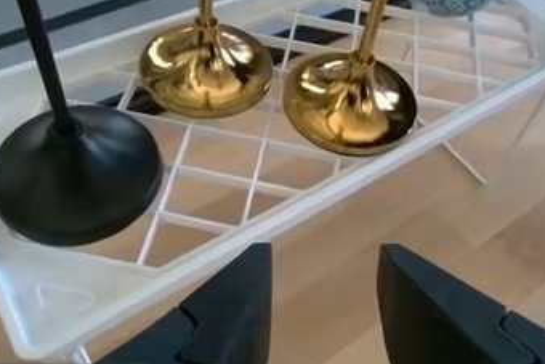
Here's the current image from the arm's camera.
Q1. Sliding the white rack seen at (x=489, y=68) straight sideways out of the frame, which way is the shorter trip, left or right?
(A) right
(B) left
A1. A

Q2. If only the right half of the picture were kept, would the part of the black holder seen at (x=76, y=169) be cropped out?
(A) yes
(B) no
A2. A

